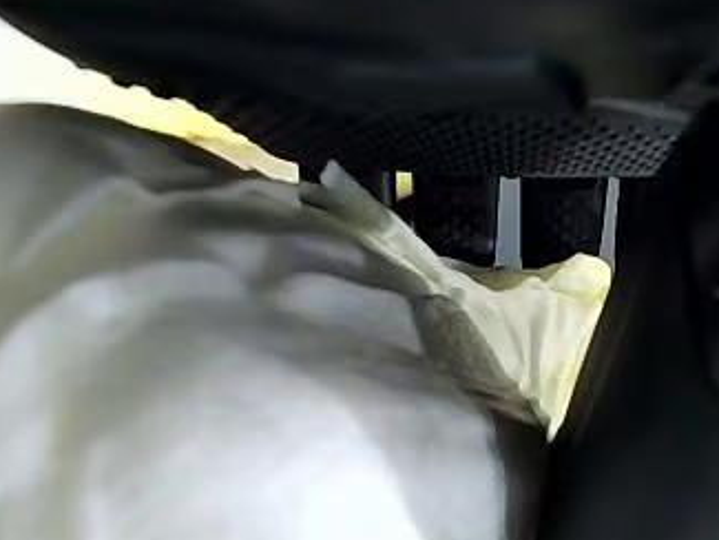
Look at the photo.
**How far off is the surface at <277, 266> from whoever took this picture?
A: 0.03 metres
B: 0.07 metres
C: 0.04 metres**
B

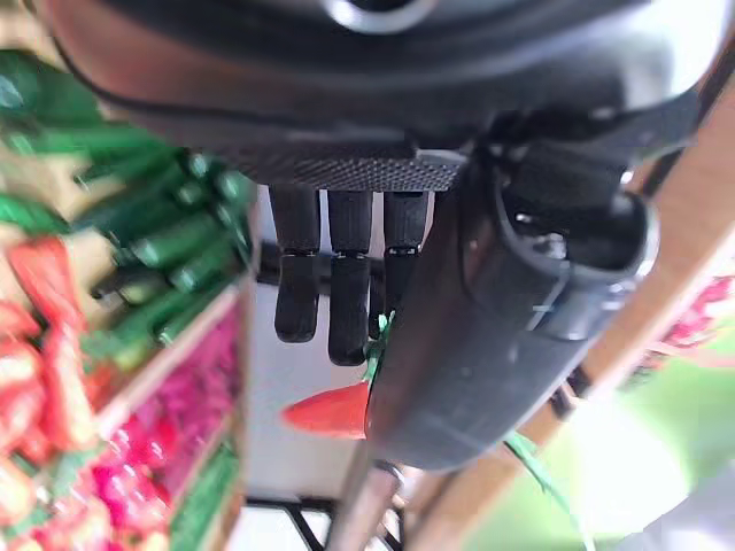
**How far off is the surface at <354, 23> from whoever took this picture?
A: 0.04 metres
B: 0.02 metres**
A

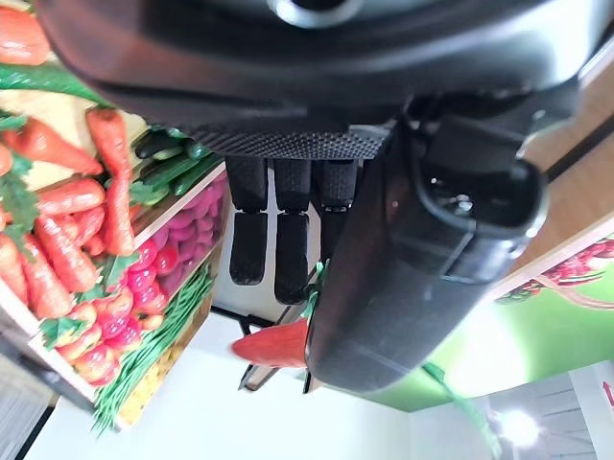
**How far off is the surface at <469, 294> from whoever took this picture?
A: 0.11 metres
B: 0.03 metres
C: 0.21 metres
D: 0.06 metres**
D

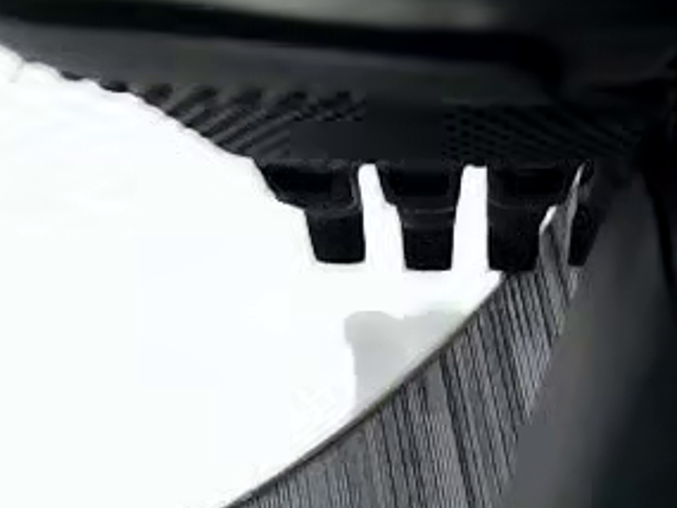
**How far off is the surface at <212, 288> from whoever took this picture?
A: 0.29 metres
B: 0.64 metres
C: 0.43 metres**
A

